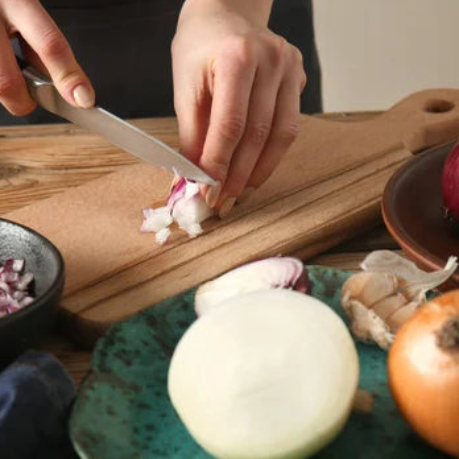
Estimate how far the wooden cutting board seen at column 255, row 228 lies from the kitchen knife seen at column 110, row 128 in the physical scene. 12.7 cm
